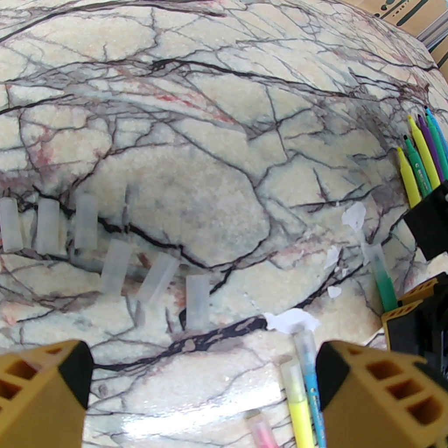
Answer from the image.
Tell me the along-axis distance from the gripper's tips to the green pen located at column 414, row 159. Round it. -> about 8 in
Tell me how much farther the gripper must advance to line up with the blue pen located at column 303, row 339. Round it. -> about 3 in
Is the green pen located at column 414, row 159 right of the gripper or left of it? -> right
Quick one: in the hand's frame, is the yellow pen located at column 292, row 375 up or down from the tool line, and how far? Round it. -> down by 4 in
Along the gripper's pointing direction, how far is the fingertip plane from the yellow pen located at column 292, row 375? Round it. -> about 2 in
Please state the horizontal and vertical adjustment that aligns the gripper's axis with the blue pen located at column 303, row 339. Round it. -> right by 3 in, down by 4 in
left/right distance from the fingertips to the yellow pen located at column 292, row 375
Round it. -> right by 3 in
